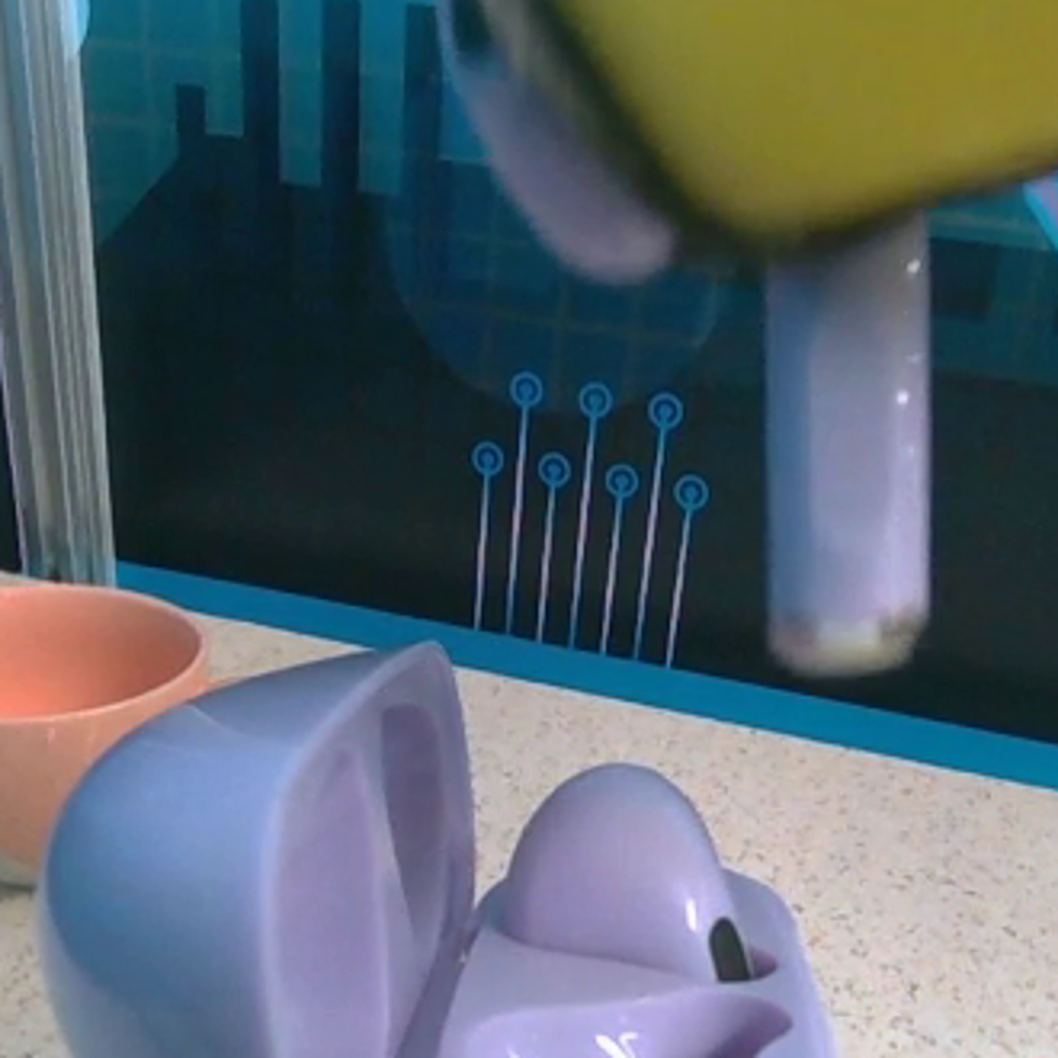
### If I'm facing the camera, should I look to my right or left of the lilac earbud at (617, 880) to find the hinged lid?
right

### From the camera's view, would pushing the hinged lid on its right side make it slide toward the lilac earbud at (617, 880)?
no

